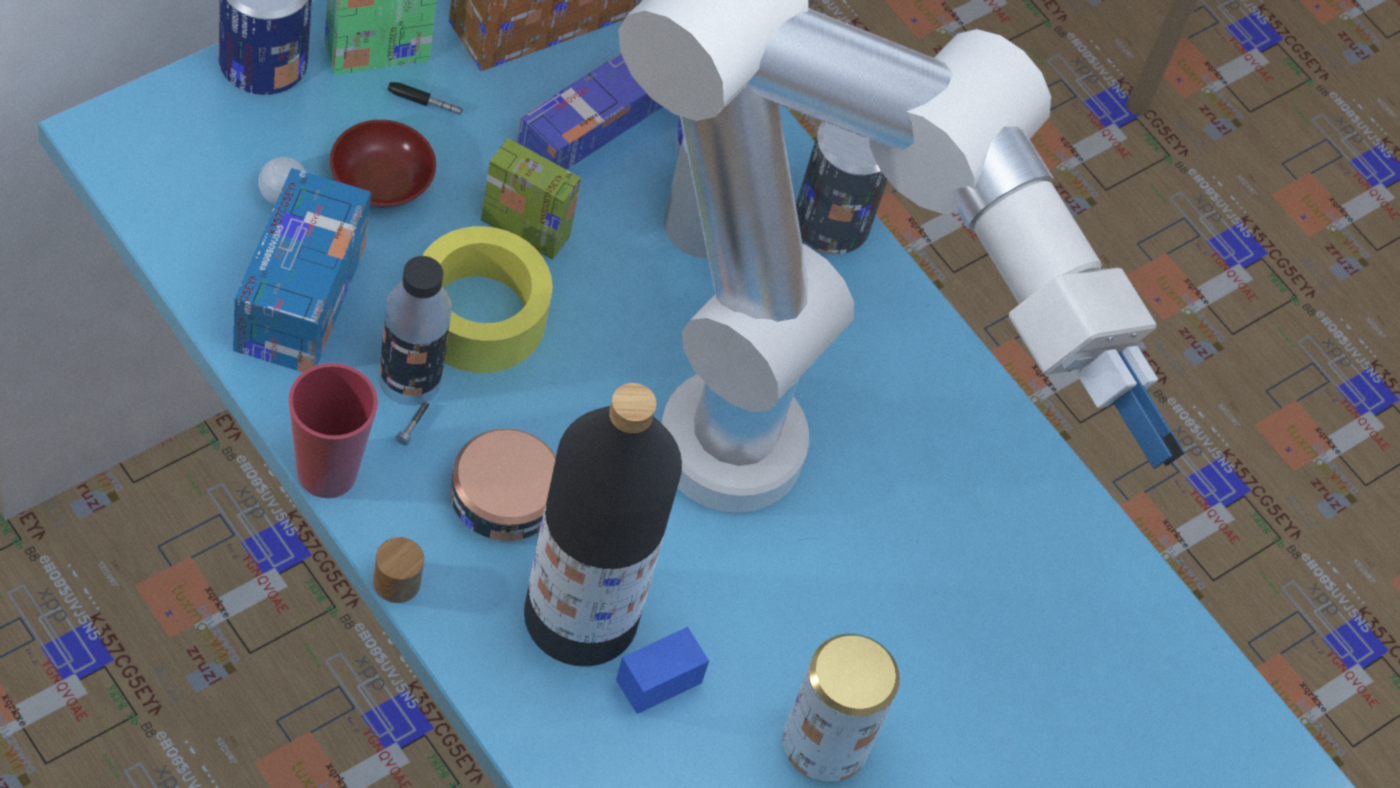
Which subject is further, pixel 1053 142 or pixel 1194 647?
pixel 1053 142

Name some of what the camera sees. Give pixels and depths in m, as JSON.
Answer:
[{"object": "block", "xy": [662, 670], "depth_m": 2.235}, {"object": "bowl", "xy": [384, 161], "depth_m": 2.482}]

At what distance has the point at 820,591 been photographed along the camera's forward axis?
233.4 centimetres

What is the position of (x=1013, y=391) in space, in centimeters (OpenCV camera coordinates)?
(25.6, -0.2, 245.9)

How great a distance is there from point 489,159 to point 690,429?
0.316 m

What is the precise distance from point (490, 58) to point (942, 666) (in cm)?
65.1

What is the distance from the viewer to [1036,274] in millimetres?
2048

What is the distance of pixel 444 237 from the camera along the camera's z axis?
2398 mm

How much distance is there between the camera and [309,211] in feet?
7.734

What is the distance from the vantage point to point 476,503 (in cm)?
229.0

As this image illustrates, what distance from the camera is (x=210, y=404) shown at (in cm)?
327.0

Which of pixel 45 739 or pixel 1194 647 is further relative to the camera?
pixel 45 739

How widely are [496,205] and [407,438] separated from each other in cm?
22.2

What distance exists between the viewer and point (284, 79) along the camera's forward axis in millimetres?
2489

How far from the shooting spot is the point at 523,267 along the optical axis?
2.401 m

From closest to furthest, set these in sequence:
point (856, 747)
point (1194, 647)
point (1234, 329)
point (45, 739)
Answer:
point (856, 747) < point (1194, 647) < point (45, 739) < point (1234, 329)

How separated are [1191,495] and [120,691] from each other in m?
1.215

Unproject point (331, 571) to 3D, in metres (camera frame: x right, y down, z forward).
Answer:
(-0.393, 0.189, 3.217)
